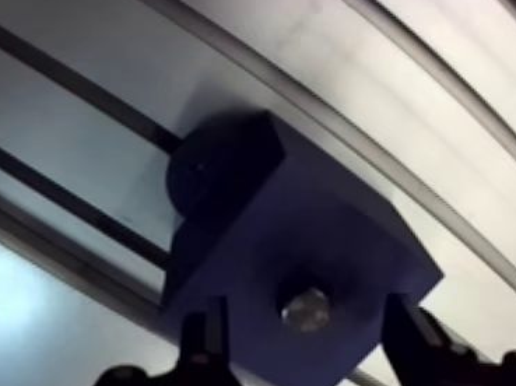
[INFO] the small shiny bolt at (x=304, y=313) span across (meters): 0.017
